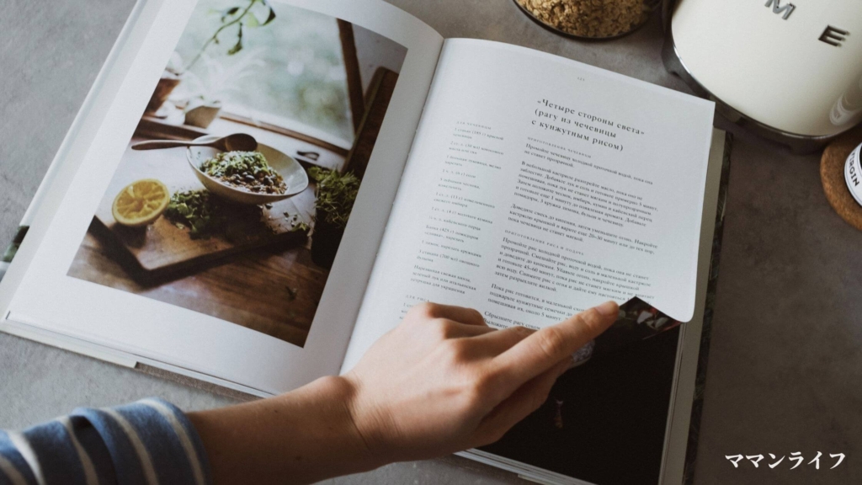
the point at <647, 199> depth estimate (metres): 0.44
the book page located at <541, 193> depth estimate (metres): 0.43
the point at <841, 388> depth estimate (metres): 0.43
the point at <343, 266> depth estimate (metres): 0.42
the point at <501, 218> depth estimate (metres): 0.43
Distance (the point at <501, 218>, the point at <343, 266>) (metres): 0.10
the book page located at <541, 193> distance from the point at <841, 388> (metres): 0.21
